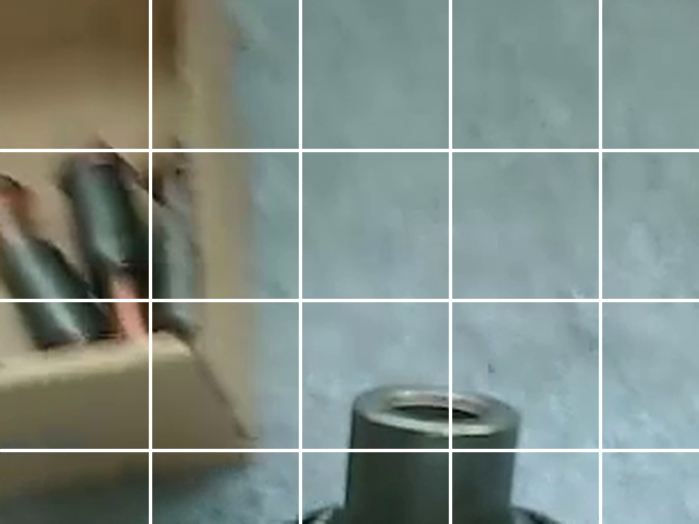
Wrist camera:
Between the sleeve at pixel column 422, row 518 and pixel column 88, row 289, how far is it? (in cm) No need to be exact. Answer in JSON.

{"value_cm": 19}

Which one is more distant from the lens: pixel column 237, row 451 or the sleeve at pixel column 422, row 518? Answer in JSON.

{"value": "pixel column 237, row 451"}

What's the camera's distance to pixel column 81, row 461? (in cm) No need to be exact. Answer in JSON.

{"value_cm": 25}

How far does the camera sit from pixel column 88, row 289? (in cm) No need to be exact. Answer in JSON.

{"value_cm": 28}

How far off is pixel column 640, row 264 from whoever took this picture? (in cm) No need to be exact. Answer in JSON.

{"value_cm": 27}

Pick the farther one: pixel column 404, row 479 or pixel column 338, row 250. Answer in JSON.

{"value": "pixel column 338, row 250"}

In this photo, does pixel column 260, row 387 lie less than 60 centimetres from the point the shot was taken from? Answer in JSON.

{"value": true}

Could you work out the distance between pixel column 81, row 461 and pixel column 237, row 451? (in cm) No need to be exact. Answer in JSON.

{"value_cm": 4}

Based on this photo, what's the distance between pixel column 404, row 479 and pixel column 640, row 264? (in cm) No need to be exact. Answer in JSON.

{"value_cm": 18}

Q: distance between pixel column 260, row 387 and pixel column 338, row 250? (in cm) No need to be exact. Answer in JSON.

{"value_cm": 4}

